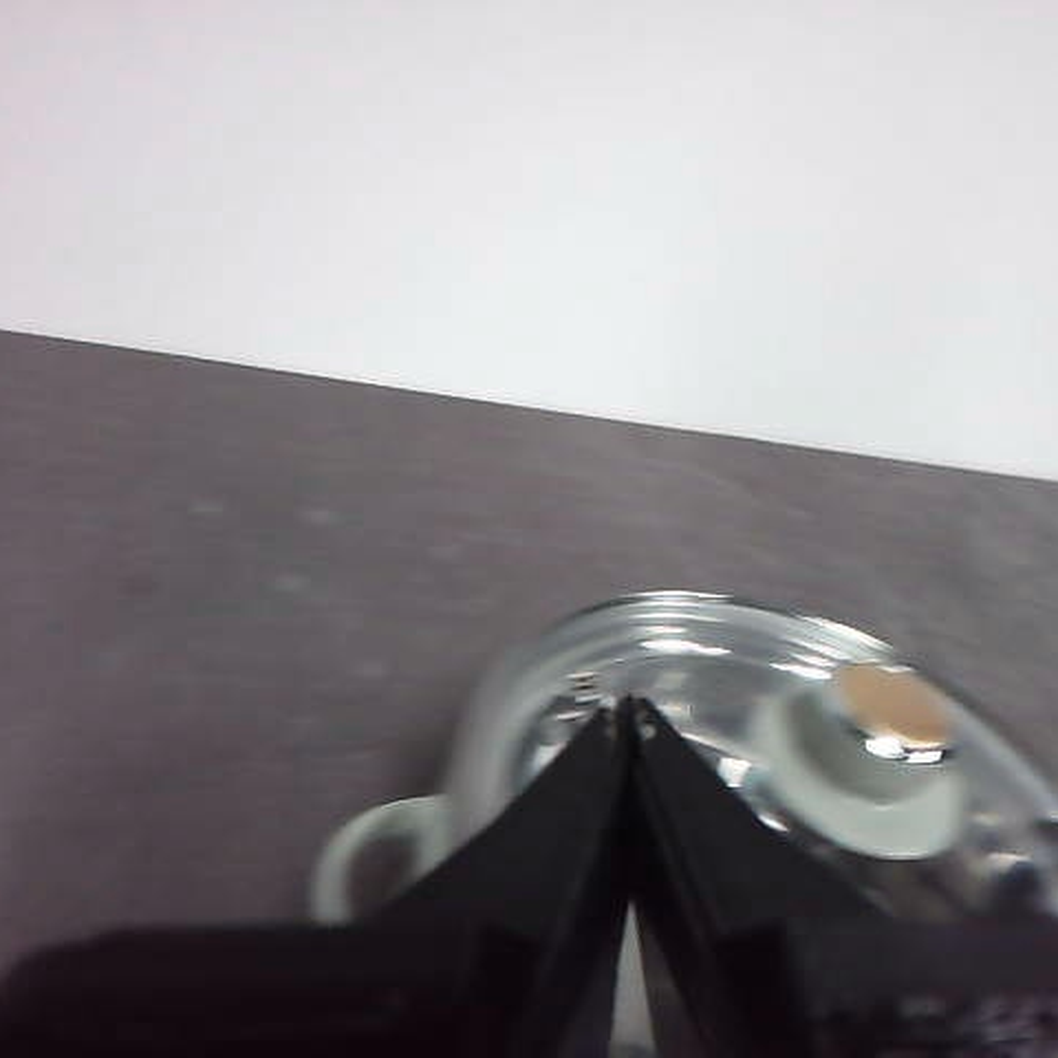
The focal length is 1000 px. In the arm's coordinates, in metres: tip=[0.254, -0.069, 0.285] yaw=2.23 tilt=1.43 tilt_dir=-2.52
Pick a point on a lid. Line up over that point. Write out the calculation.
Lid: pixel (787, 750)
Spot straight below the gripper: below the image
Error right in the image ≈ 0.082 m
Error up in the image ≈ 0.132 m
Image right, in the arm's axes = (cos(yaw), sin(yaw)) = (cos(2.23), sin(2.23)) = (-0.612, 0.790)
Image up, in the arm's axes = (-sin(yaw), cos(yaw)) = (-0.790, -0.612)
Move = error right × image right + error up × image up = 0.082 × (-0.612, 0.790) + 0.132 × (-0.790, -0.612) = (-0.154, -0.016) m
Goal = tip + move = (0.254, -0.069) + (-0.154, -0.016) = (0.100, -0.085) m
Length of the move = √((-0.154)² + (-0.016)²) = 0.155 m
Lined up before the move (within 0.02 m)? 0.155 ≥ 0.02, so no
